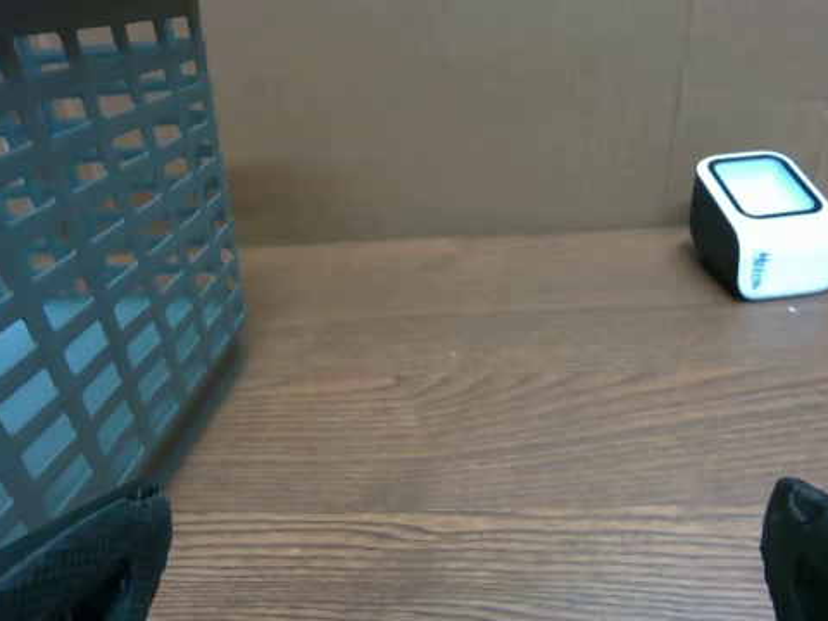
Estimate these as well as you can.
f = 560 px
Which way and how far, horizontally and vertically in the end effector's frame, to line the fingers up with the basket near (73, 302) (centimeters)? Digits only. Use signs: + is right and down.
-16.9, 3.2
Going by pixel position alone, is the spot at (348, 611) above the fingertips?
no
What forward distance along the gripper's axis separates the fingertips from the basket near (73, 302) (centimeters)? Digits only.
15.1
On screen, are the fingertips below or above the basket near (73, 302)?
below
